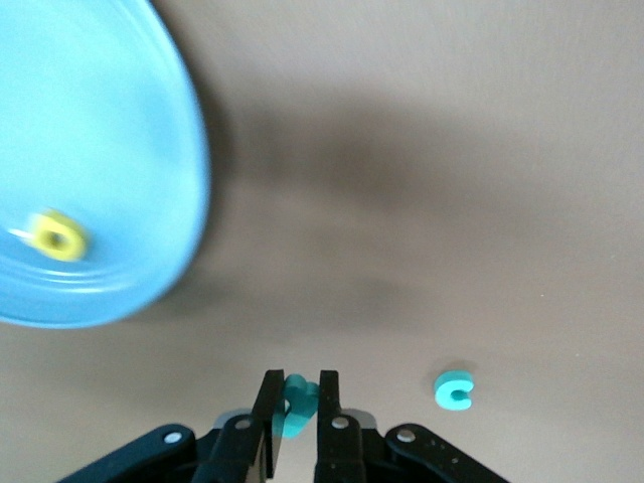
farther item, point (x=376, y=232) vs the small teal foam letter @ (x=297, y=404)	point (x=376, y=232)
point (x=287, y=396) depth from viewpoint (inches)	6
point (x=204, y=338) observed depth (inches)	9
point (x=561, y=170) depth value (inches)	7
closer one (point (x=90, y=216), point (x=287, y=109))	point (x=287, y=109)
